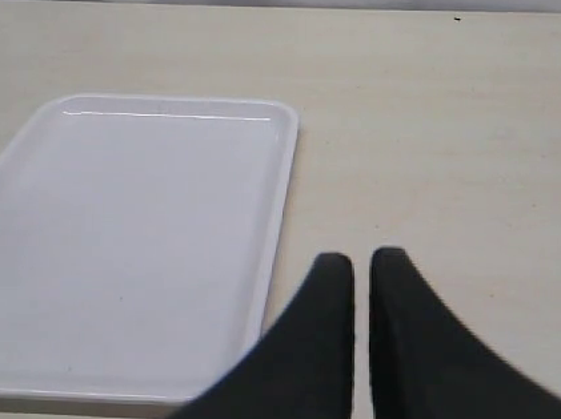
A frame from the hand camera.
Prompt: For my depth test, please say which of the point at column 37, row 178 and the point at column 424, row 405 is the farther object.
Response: point at column 37, row 178

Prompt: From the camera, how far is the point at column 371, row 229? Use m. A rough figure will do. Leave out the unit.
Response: 0.39

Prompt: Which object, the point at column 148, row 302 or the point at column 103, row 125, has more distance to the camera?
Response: point at column 103, row 125

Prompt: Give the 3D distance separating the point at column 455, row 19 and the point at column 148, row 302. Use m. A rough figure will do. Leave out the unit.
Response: 0.43

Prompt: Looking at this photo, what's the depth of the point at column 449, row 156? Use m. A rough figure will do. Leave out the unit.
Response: 0.44

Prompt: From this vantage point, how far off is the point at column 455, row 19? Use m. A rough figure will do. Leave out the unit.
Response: 0.63

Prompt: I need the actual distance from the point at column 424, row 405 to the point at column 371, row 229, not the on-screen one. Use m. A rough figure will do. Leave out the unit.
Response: 0.32

